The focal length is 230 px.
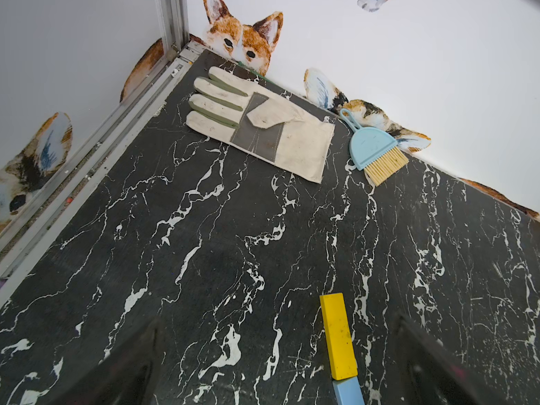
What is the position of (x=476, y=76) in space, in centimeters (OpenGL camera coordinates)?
(32.7, 18.7, -34.8)

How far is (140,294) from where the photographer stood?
28.2 cm

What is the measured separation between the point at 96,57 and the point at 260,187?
11.29 inches

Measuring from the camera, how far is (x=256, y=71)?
0.48 meters

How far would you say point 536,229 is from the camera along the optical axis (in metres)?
0.47

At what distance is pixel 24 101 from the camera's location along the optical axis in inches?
10.77

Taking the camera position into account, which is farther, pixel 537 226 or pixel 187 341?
pixel 537 226

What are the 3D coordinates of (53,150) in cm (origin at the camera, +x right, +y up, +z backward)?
(-29.5, 6.7, -33.2)

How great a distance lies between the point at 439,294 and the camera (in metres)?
0.37

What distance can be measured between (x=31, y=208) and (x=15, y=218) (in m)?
0.02

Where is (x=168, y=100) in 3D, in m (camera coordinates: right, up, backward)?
(-0.166, 0.158, -0.390)

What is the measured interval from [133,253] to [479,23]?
21.31 inches

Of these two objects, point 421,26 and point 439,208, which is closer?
point 421,26

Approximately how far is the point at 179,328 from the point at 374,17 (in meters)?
0.48

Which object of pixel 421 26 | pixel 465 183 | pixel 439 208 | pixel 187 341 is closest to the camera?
pixel 187 341

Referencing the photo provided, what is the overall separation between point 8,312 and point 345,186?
1.468 ft

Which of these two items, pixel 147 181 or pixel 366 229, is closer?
pixel 147 181

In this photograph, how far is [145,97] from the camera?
39.5 cm

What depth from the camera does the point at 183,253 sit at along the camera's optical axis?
1.013 ft

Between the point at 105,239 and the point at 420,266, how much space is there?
462 millimetres

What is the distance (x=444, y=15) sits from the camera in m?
0.31

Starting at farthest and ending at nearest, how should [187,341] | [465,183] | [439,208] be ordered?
[465,183] > [439,208] > [187,341]

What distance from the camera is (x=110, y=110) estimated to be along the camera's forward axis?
400 millimetres
